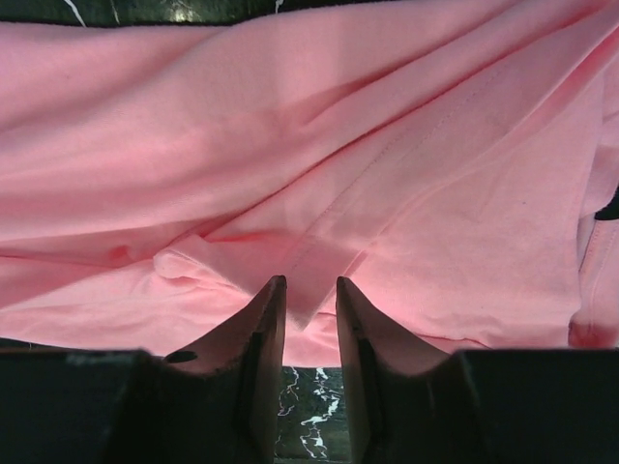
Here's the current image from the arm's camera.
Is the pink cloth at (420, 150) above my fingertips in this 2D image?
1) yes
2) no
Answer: 1
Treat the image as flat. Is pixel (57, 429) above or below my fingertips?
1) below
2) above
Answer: 1
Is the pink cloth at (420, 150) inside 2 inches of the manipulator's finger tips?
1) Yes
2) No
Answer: 2
